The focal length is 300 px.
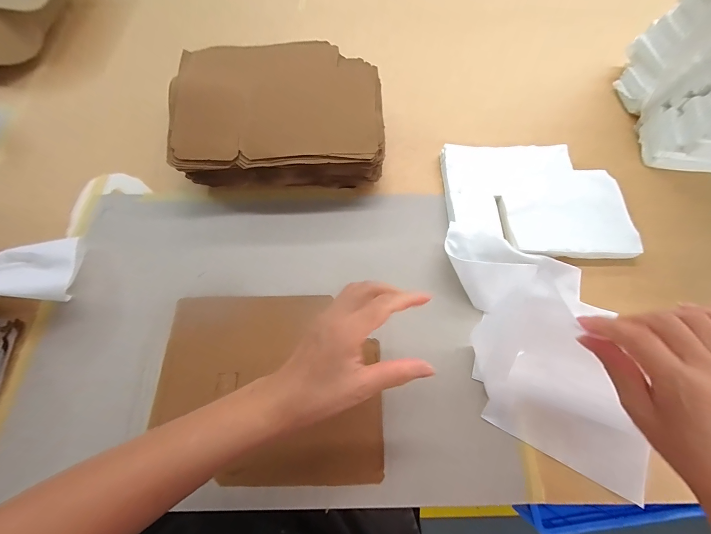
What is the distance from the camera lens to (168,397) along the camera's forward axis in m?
0.327

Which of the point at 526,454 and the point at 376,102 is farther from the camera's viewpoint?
the point at 376,102

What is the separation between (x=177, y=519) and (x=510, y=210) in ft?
1.900

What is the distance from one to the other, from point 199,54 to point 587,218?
587 mm

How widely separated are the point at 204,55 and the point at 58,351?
0.426 meters

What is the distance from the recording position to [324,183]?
0.424 m

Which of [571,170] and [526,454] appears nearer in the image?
[526,454]

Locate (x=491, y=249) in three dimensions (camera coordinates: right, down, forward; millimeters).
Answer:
(171, -22, 384)

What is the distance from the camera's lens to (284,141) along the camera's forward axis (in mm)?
392

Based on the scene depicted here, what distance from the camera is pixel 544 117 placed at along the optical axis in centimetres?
49.9

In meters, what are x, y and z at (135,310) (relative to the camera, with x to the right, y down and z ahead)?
(-0.272, 0.053, 0.377)

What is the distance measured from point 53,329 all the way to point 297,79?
1.415 feet

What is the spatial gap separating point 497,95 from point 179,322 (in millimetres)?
593

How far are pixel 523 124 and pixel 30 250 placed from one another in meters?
0.701

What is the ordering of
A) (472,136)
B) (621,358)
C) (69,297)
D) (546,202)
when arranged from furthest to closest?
1. (472,136)
2. (546,202)
3. (69,297)
4. (621,358)

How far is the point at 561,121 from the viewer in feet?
1.617

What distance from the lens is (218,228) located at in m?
0.417

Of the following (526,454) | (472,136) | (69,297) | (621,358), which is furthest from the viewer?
(472,136)

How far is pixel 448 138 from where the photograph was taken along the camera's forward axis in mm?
487

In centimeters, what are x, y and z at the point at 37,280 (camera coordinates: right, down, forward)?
(-34.5, 1.5, 33.1)

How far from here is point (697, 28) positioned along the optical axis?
0.393 m

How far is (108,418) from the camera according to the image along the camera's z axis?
323 millimetres

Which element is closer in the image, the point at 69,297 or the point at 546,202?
the point at 69,297
